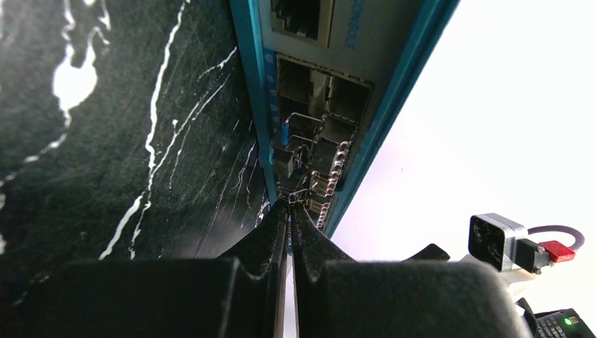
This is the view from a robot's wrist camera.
<question>Depth to pixel (x=547, y=89), please. Give it in centimeters. Just the number.</question>
<answer>65.0</answer>
<question>For this photo, is pixel (x=497, y=205) or pixel (x=158, y=187) closer to the camera?</question>
<answer>pixel (x=158, y=187)</answer>
<question>Is the camera closer to pixel (x=199, y=30) than to pixel (x=272, y=161)? Answer yes or no.</question>
<answer>yes</answer>
<question>Let me know the depth of pixel (x=236, y=26). Give it in centimeters. Just the number.</question>
<answer>7.1</answer>
<question>If I drew a straight line from pixel (x=158, y=187) to pixel (x=497, y=205), how long would it be in centimeters? Just the number.</question>
<answer>77.2</answer>
<question>What distance separates pixel (x=547, y=89) from pixel (x=236, y=26) in centimeters? Just the number.</question>
<answer>82.1</answer>
<question>Give me the range from the camera to pixel (x=277, y=33). Give it in centimeters. Just the number.</question>
<answer>7.5</answer>
